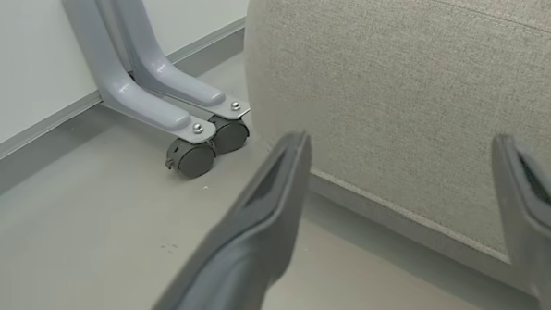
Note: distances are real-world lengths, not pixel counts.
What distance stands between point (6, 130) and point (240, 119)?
29.4cm

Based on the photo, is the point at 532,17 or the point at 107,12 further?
the point at 107,12

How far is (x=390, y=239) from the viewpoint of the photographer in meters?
0.568

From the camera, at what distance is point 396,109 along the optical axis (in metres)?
0.379

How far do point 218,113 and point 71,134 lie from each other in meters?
0.249

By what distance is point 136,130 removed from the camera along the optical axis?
78.5 cm

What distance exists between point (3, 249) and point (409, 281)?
494 millimetres

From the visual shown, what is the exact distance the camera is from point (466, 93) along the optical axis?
327 mm

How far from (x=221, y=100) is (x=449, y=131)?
17.31 inches

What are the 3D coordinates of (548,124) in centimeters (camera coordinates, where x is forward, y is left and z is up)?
(29.5, -19.7, 2.1)

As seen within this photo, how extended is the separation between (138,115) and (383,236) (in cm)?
39.2

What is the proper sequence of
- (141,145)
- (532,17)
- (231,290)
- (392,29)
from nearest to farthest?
(231,290) < (532,17) < (392,29) < (141,145)

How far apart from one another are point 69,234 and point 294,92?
1.203 feet

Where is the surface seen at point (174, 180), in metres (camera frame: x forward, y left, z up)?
(0.695, 0.137, -0.035)

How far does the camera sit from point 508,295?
48.4cm

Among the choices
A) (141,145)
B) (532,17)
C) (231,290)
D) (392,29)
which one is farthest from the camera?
(141,145)

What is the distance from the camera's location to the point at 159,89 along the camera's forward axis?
75.7cm

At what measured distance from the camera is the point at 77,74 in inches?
28.14

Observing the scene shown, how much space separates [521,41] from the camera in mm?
296

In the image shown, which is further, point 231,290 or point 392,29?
point 392,29

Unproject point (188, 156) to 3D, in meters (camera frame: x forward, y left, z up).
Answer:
(0.676, 0.116, -0.001)

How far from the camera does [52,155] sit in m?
0.755

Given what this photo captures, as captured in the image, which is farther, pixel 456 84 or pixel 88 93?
pixel 88 93
